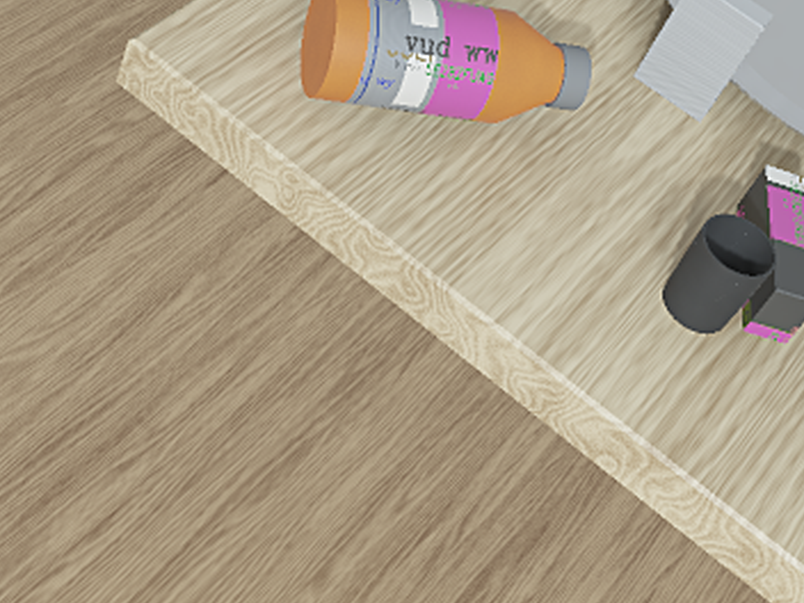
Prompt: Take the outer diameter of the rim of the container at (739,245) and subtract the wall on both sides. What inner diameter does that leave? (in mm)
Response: around 33 mm

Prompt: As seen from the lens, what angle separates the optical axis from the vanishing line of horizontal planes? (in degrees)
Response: around 47°

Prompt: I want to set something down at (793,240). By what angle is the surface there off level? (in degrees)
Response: around 0°

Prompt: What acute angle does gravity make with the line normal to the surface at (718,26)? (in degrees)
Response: around 90°

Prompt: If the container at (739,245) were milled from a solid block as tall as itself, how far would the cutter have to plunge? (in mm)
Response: around 39 mm

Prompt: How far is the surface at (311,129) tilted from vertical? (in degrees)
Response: around 90°

